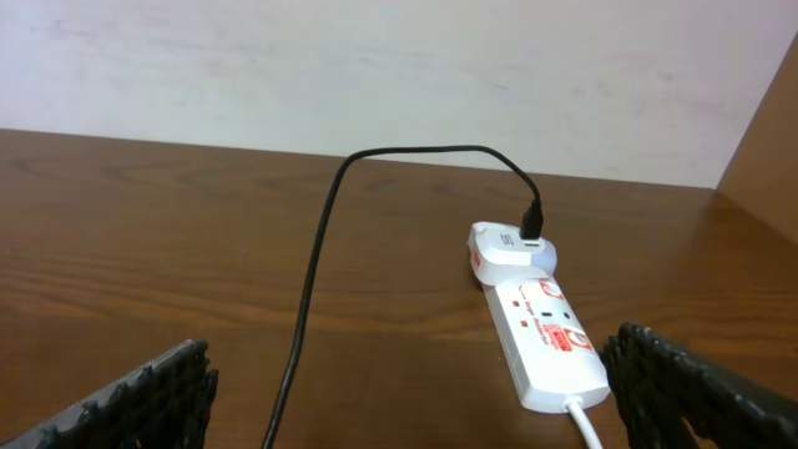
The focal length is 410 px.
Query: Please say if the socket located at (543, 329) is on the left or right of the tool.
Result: Right!
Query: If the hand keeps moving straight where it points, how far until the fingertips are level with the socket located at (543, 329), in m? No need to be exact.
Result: 0.17 meters or so.
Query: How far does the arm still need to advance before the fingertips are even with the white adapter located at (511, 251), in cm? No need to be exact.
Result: Something like 22 centimeters.
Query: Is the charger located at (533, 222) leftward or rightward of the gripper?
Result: I'm going with right.
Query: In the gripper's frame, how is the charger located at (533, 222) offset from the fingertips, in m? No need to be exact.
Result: In the end effector's own frame, reaching the charger located at (533, 222) takes a move of 0.12 meters to the right, 0.07 meters down and 0.24 meters forward.
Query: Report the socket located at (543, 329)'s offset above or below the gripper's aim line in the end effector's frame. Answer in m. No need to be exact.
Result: In the gripper frame, the vertical correction needed to align with the socket located at (543, 329) is 0.13 meters down.
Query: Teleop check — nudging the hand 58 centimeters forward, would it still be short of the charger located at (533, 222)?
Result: No.
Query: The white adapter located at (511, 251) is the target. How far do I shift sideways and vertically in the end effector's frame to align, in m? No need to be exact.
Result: The gripper should go 0.09 meters to the right and 0.09 meters down.
